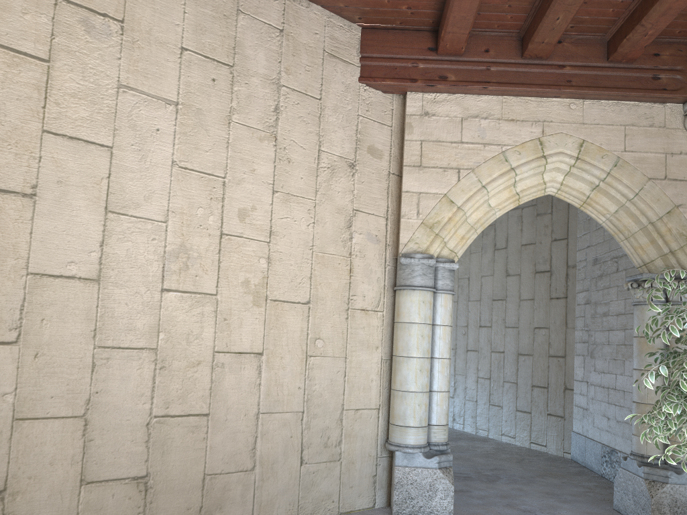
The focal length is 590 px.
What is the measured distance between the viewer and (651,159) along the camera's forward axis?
416 cm

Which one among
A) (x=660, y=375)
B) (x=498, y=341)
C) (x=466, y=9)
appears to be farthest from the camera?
(x=498, y=341)

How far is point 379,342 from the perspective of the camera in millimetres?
4180

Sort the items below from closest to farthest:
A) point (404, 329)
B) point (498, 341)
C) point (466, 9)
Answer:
point (466, 9) → point (404, 329) → point (498, 341)

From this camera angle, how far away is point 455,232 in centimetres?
426

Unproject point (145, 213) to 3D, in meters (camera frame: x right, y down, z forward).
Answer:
(-1.04, -0.38, 3.13)

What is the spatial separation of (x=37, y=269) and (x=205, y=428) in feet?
3.98

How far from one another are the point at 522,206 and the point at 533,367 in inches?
79.5

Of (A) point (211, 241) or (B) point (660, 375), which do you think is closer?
(B) point (660, 375)

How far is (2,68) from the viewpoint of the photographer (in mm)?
2717

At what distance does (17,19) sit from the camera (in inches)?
109

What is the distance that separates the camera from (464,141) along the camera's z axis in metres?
4.21

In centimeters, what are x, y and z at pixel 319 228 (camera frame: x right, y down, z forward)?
(-16, -37, 387)

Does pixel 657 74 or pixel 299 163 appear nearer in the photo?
pixel 299 163

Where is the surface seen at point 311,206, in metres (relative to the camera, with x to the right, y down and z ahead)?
(-0.21, -0.51, 3.84)

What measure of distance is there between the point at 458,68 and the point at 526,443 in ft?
15.3

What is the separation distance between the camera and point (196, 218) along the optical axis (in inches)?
130

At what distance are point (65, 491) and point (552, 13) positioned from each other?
147 inches

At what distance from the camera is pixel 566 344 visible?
261 inches

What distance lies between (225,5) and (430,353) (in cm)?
255

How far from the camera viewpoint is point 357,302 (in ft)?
13.3

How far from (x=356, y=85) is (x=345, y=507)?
2868 mm
